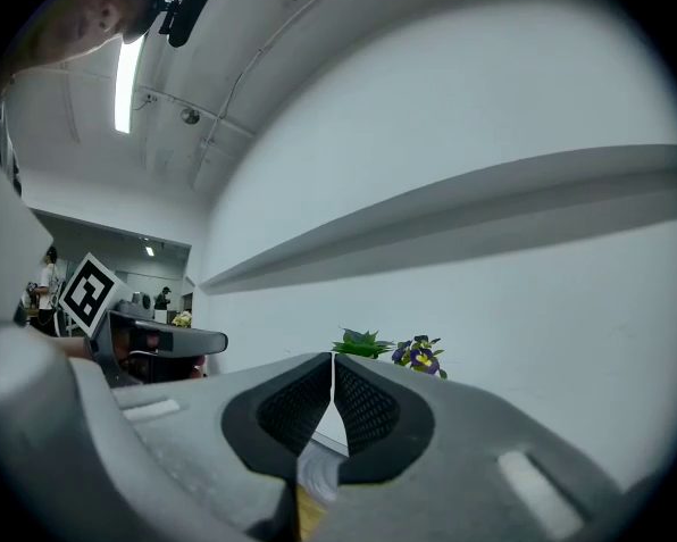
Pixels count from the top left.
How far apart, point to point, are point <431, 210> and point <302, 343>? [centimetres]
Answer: 75.1 cm.
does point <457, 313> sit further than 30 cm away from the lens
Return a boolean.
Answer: True
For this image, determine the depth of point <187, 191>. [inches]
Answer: 87.1 in.
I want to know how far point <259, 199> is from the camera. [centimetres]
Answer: 98.4 cm.
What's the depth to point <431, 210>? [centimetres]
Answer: 46.4 cm.
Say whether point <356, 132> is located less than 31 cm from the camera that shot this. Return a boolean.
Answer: False
